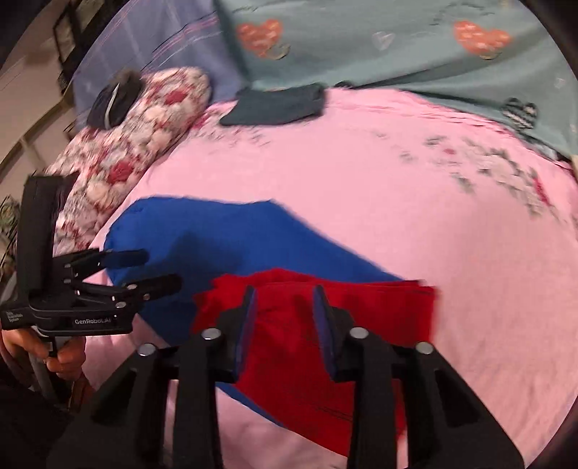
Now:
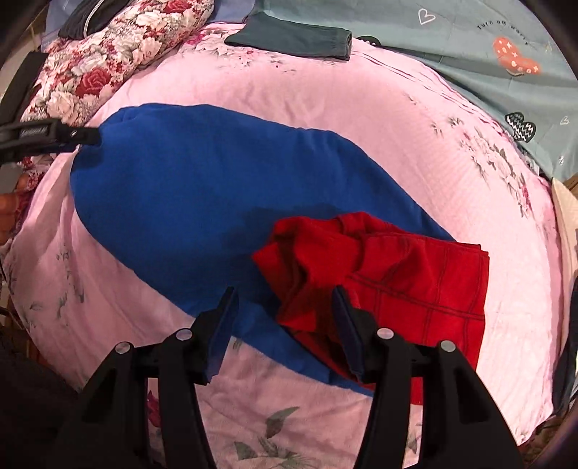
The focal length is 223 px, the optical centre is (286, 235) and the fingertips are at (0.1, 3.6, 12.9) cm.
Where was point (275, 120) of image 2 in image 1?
[235, 199]
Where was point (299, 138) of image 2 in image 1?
[244, 213]
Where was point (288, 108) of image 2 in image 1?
[256, 181]
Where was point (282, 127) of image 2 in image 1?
[232, 206]
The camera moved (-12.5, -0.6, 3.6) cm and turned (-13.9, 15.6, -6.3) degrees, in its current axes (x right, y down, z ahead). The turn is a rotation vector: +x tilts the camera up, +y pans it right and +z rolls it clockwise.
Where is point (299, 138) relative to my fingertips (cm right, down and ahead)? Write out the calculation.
Same point in image 1: (244, 213)
Lens distortion: small
With the camera's turn undone = (244, 213) rotated by (13.9, -15.6, 6.3) degrees = (177, 141)
Disparity in x = 177 - 299 = -122 px
Pixels from centre = 177 - 286 = -109 px
Depth = (focal length * move right - pixels from centre * move ahead) / disparity = (223 * (-12.5) - (-109) * 3.6) / (-122) = (-2787.5 - (-392.4)) / (-122) = -2395.1 / (-122) = 19.6 cm
Right of the camera: about 1.3 cm
Down from the camera: about -9.3 cm
Offset = (right, down, depth) - fingertips = (1.3, -9.3, 19.6) - (0.1, 3.6, 12.9) = (1.2, -12.9, 6.7) cm
Between the fingers? no
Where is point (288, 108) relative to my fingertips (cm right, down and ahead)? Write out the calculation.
Same point in image 1: (256, 181)
Lens distortion: significant, but it mostly cancels in the depth
With the camera's turn undone = (256, 181) rotated by (13.9, -15.6, 6.3) degrees = (194, 104)
Disparity in x = 194 - 288 = -94 px
Pixels from centre = 194 - 286 = -92 px
Depth = (focal length * move right - pixels from centre * move ahead) / disparity = (223 * (-12.5) - (-92) * 3.6) / (-94) = (-2787.5 - (-331.2)) / (-94) = -2456.3 / (-94) = 26.1 cm
Right of the camera: about 0.3 cm
Down from the camera: about -17.0 cm
Offset = (right, down, depth) - fingertips = (0.3, -17.0, 26.1) - (0.1, 3.6, 12.9) = (0.2, -20.6, 13.2) cm
Between the fingers? no
